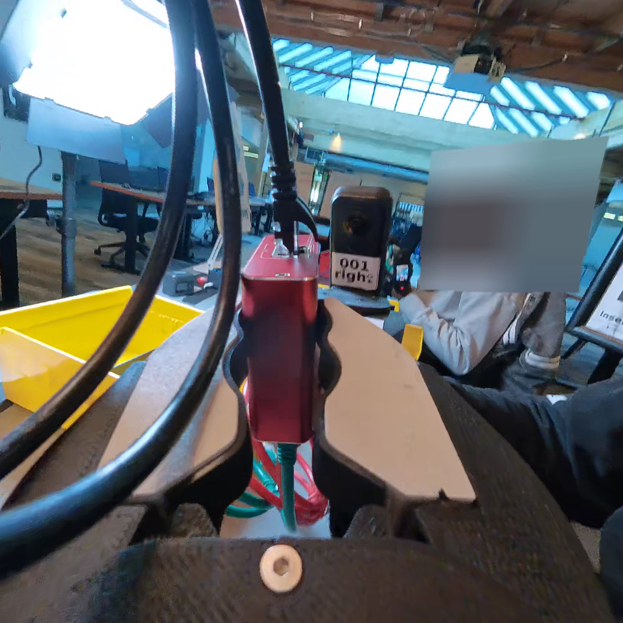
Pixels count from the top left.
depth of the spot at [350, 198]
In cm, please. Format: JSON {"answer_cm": 26.8}
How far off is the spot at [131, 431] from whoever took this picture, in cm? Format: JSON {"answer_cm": 7.1}
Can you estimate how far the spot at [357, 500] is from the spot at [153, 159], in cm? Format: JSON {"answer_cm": 525.6}
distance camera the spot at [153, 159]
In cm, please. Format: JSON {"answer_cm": 448.2}
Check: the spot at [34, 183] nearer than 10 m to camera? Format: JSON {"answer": true}
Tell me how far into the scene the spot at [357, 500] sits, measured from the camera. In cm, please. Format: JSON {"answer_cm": 6.8}
